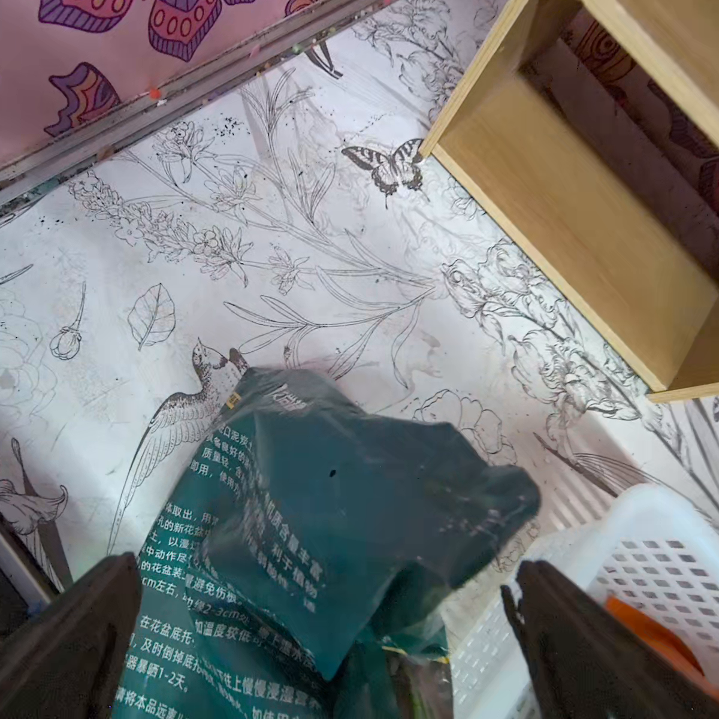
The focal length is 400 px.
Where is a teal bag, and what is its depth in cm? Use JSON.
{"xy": [337, 513], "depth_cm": 11.6}
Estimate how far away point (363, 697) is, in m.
0.150
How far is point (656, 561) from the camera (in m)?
0.263
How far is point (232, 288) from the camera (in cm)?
32.1
